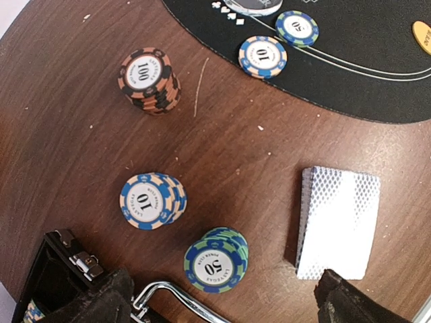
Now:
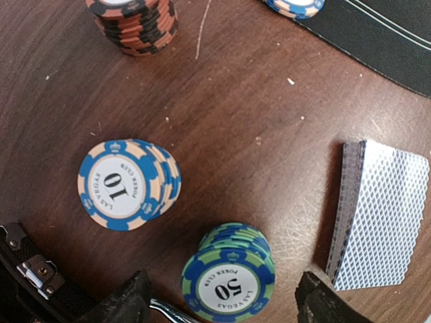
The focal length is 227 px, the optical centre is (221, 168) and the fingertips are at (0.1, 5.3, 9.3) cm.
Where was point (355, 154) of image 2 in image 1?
[308, 177]
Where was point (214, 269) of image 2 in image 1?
[203, 253]
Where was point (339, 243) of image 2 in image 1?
[300, 243]
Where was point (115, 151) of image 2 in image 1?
[144, 181]
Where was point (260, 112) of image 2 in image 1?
[239, 152]
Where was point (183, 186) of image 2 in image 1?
[188, 203]
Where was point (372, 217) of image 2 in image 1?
[323, 223]
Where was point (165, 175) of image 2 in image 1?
[175, 195]
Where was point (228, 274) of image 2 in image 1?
[213, 256]
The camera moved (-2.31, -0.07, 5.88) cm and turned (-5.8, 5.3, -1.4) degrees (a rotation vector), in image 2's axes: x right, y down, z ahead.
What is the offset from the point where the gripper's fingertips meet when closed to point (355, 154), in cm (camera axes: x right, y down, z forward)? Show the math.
In image 1: (308, 177)
Lens distortion: too large to triangulate
Depth ≈ 11.0 cm
Right of the camera ≈ 7.4 cm
Down from the camera ≈ -0.8 cm
From the fingertips = (right, down, depth) - fingertips = (7.4, -0.8, 11.0) - (0.1, 5.3, 9.3) = (7.3, -6.1, 1.7) cm
Between the fingers? no
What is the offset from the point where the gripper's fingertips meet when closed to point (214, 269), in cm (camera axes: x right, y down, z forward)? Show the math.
In image 1: (203, 253)
Lens distortion: small
Without the rotation = (203, 253) rotated by (5.8, -5.3, 1.4) degrees = (181, 228)
Disparity in y = 228 - 269 = -41 px
Pixels from centre = 228 - 168 = 60 px
Depth = (focal length · move down - pixels from centre · move ahead) / disparity = (227 · (-0.07) - 60 · 5.88) / (-41) = (-15.89 - 352.8) / (-41) = -368.69 / (-41) = 9.0 cm
Right of the camera ≈ -0.3 cm
Down from the camera ≈ 4.3 cm
From the fingertips = (right, down, depth) - fingertips = (-0.3, 4.3, 9.0) - (0.1, 5.3, 9.3) = (-0.4, -1.0, -0.3) cm
Between the fingers? maybe
